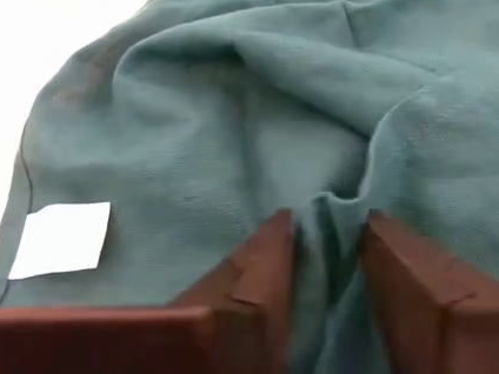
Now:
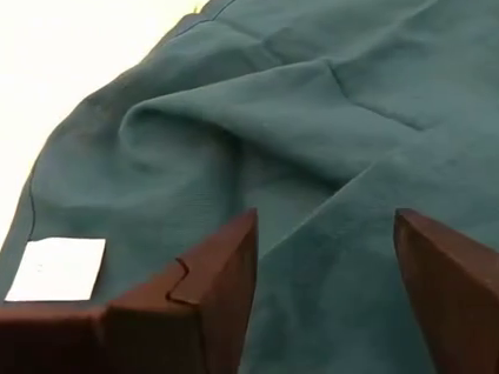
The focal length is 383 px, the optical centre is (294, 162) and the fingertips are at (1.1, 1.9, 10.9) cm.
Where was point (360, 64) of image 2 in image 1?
[377, 11]
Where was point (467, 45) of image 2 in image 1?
[488, 0]
